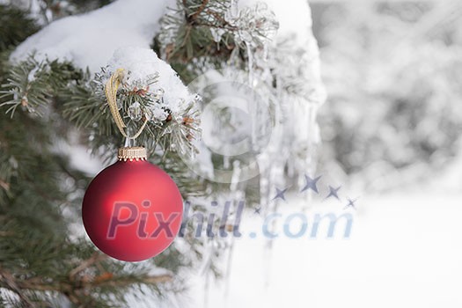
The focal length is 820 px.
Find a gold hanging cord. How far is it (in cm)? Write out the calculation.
Position in the image: (113, 103)
Edge pixels: (111, 75), (129, 138)
Size in the image = sqrt((129 - 111)**2 + (138 - 75)**2) = 66 px
True size ~ 4.3 cm
Distance = focal length * true size / size in the image = 820 * 4.3 / 66 = 53.4 cm
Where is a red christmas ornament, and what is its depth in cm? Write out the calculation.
Position in the image: (132, 208)
Edge pixels: (130, 260), (135, 147)
Size in the image = sqrt((135 - 130)**2 + (260 - 147)**2) = 113 px
True size ~ 7.5 cm
Distance = focal length * true size / size in the image = 820 * 7.5 / 113 = 54.4 cm
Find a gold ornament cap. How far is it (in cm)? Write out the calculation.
Position in the image: (132, 153)
Edge pixels: (117, 154), (147, 154)
Size in the image = 147 - 117 = 30 px
True size ~ 2.0 cm
Distance = focal length * true size / size in the image = 820 * 2.0 / 30 = 54.7 cm
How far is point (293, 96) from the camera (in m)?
0.718
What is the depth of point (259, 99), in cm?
73.2
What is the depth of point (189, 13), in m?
0.616
